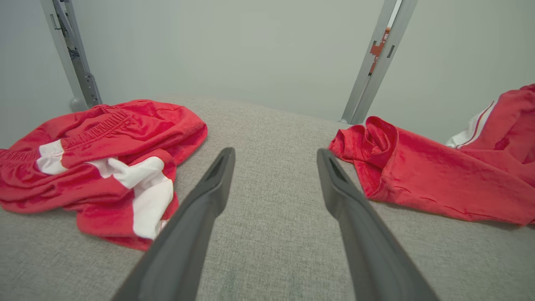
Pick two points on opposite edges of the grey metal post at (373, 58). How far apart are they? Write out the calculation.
Real size: about 8.1 cm
Edges: (364, 55), (389, 65)
Size in pixels = sqrt((389 - 364)^2 + (65 - 55)^2) = 27 px
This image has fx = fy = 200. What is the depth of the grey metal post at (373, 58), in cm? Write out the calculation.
Depth = focal length * real size / size in pixels = 200 * 8.1 / 27 = 60.0 cm
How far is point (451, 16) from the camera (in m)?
0.51
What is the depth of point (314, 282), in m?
0.16
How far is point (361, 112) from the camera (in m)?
0.70
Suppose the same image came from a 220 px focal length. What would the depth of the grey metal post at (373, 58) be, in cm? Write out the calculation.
Depth = focal length * real size / size in pixels = 220 * 8.1 / 27 = 66.0 cm
